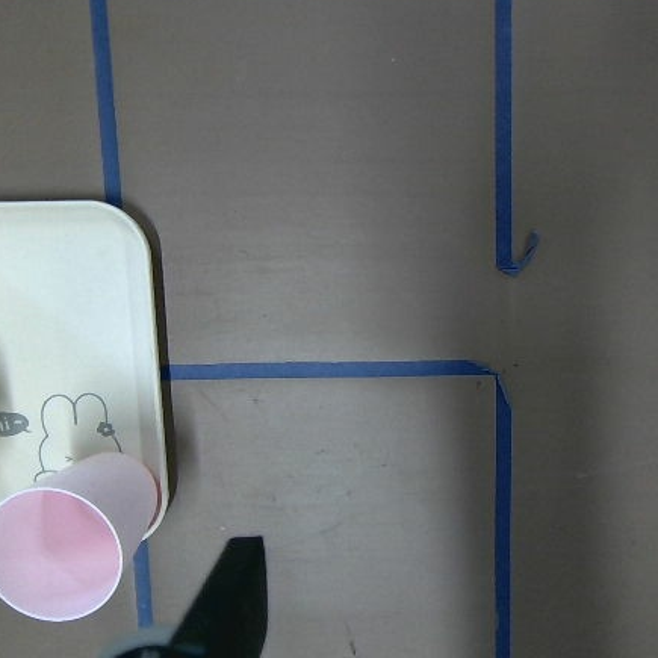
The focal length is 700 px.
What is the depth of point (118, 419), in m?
0.45
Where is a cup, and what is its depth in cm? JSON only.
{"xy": [59, 540], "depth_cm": 43.0}
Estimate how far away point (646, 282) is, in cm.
44.3
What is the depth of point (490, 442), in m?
0.46
